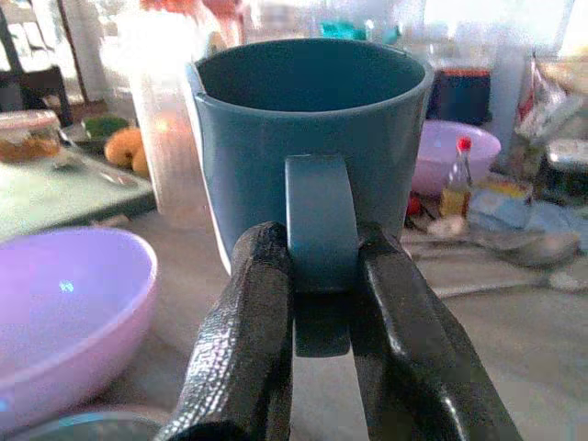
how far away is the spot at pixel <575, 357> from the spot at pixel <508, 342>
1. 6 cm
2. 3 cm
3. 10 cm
2

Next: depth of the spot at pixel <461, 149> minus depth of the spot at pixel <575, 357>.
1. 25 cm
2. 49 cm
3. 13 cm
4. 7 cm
3

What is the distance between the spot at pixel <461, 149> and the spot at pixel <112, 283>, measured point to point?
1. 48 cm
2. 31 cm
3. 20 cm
2

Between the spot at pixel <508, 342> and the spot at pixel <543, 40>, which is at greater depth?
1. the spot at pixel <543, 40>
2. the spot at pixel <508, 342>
1

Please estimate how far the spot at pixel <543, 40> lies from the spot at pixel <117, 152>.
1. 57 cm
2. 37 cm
1

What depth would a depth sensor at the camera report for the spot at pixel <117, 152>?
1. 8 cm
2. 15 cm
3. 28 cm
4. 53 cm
4

